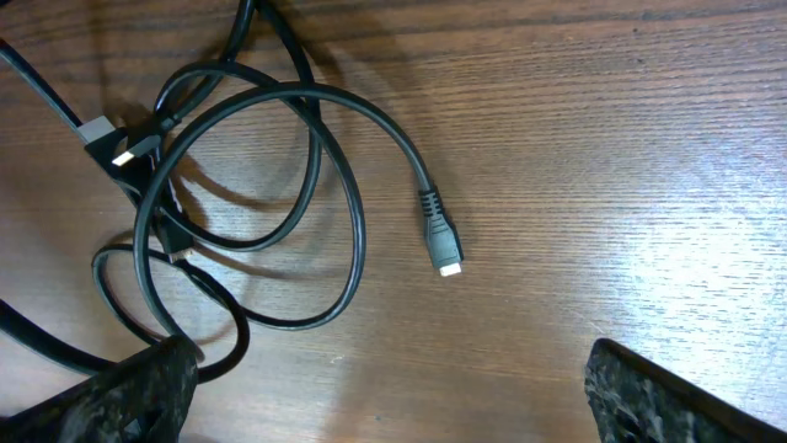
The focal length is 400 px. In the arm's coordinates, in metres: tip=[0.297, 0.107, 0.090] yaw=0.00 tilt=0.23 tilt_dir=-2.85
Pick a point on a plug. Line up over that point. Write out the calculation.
Plug: at (439, 241)
Where the gripper would land: (439, 199)
Error right in the image ≈ 0.002 m
Error up in the image ≈ -0.019 m
Image right, in the arm's axes = (cos(yaw), sin(yaw)) = (cos(0.00), sin(0.00)) = (1.000, 0.000)
Image up, in the arm's axes = (-sin(yaw), cos(yaw)) = (0.000, 1.000)
Move = error right × image right + error up × image up = 0.002 × (1.000, 0.000) + (-0.019) × (0.000, 1.000) = (0.002, -0.019) m
Target = tip + move = (0.297, 0.107) + (0.002, -0.019) = (0.299, 0.088) m
Distance to move = √(0.002² + (-0.019)²) = 0.019 m
Lined up before moving (within 0.02 m)? 0.019 < 0.02, so yes
